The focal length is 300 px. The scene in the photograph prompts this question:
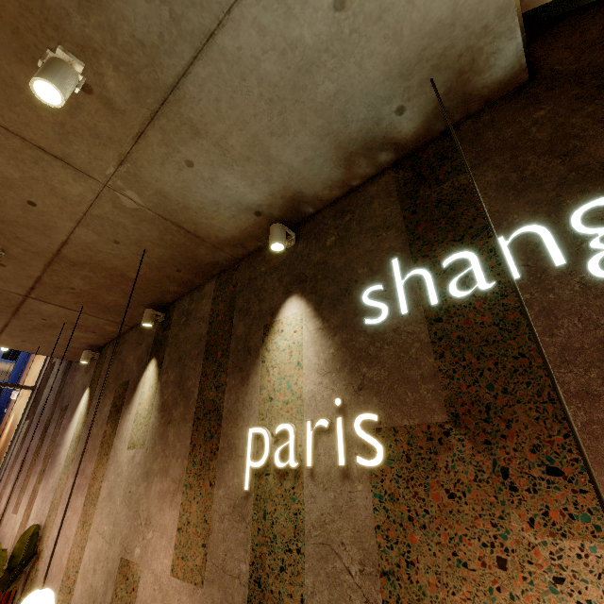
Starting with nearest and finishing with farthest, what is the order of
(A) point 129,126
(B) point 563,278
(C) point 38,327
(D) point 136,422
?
(B) point 563,278 < (A) point 129,126 < (D) point 136,422 < (C) point 38,327

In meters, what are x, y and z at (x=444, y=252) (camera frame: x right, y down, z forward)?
(0.92, -0.32, 1.95)

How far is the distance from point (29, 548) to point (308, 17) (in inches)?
293

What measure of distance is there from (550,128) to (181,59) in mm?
2260

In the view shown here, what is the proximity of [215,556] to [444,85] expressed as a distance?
373cm

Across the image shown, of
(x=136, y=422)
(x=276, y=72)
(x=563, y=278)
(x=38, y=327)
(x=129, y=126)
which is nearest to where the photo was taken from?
(x=563, y=278)

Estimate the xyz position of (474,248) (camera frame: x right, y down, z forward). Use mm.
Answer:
(1041, -322, 1826)

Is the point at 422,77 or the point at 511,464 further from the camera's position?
the point at 422,77

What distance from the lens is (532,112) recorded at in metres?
1.89

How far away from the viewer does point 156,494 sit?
10.1 feet

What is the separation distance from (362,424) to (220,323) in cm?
213

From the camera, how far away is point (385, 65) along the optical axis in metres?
1.90

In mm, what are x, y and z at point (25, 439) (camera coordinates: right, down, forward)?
(-7130, 3547, 7801)

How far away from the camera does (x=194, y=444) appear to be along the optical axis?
9.71 ft

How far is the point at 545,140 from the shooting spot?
178 centimetres

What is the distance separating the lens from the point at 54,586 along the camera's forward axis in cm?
384

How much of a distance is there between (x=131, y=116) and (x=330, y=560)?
10.3 feet

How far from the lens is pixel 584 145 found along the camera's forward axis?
1629mm

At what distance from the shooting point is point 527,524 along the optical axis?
4.13ft

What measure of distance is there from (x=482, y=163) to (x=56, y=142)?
3119 mm

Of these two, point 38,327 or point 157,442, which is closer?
point 157,442

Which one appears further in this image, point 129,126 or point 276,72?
point 129,126

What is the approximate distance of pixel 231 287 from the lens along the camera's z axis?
3598 mm
